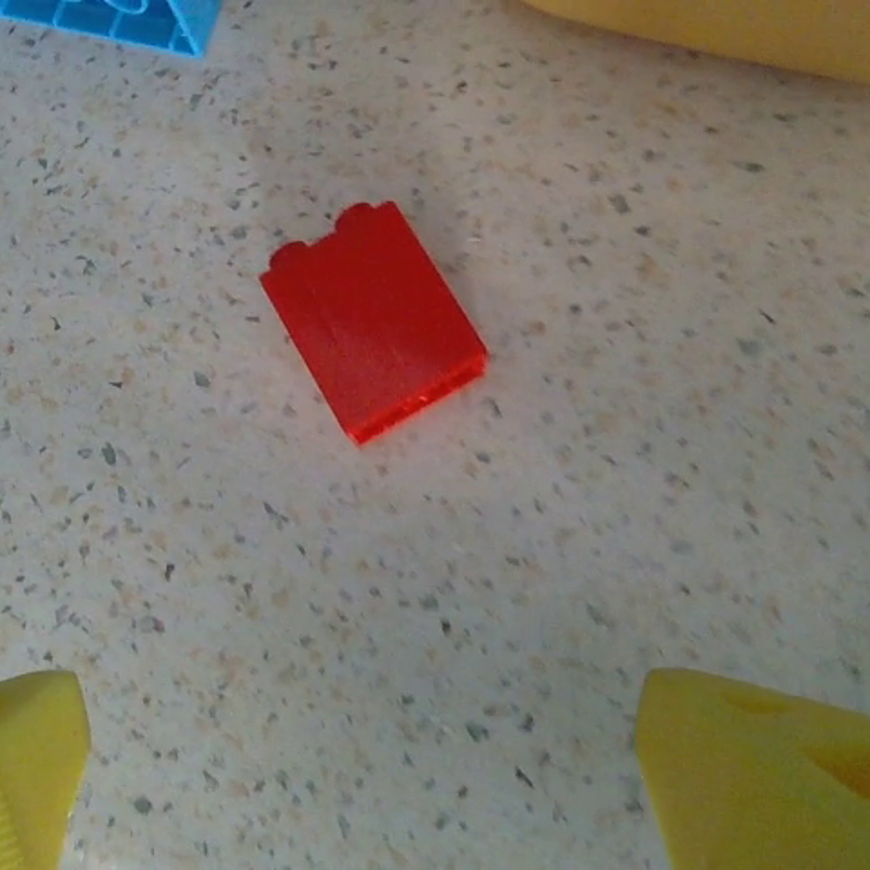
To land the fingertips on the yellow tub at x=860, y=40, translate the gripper 9.2 centimetres to the right, 8.1 centimetres up and 8.1 centimetres forward.
